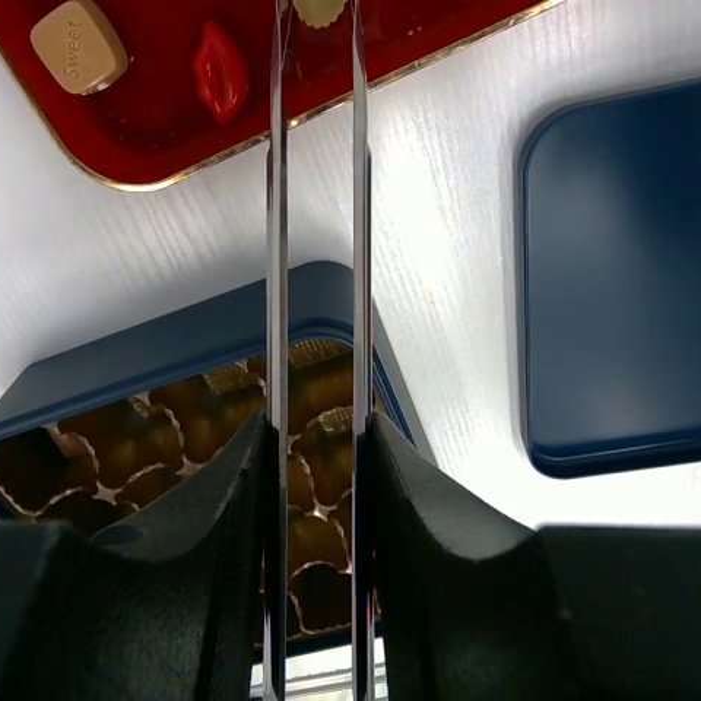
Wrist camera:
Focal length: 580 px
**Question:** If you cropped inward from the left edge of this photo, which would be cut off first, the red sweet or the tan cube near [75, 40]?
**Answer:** the tan cube

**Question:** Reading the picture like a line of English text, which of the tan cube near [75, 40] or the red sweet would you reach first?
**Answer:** the tan cube

